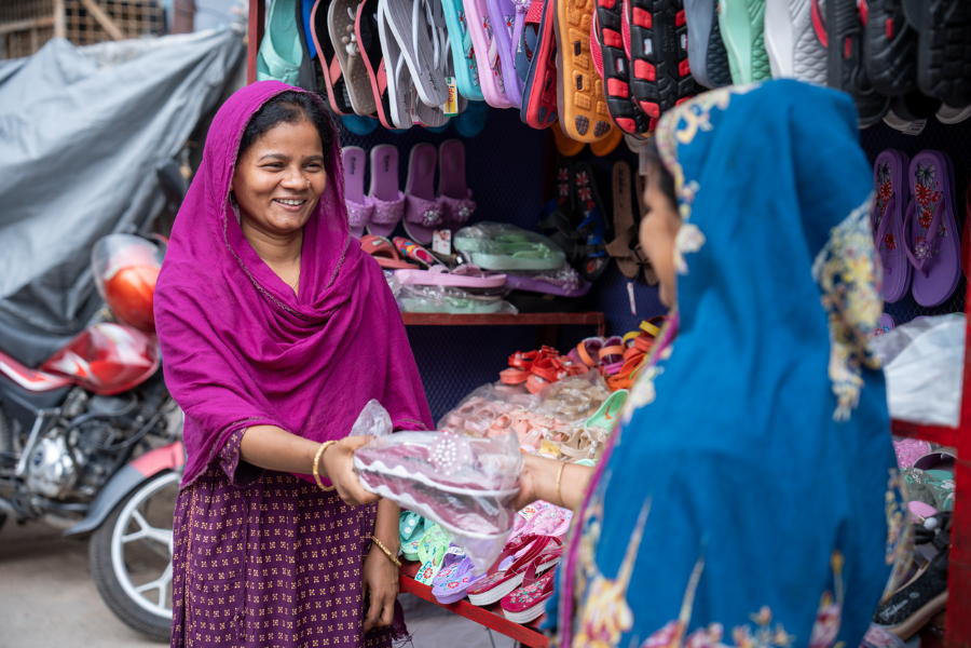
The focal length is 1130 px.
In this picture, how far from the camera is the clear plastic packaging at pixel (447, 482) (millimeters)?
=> 1704
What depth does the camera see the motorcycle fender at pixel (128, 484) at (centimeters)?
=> 332.0
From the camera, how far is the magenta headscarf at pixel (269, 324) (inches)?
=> 80.7
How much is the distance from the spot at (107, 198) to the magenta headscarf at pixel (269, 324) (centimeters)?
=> 272.8
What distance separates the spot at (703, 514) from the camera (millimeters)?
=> 1308
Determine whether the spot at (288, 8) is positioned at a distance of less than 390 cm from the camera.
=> yes
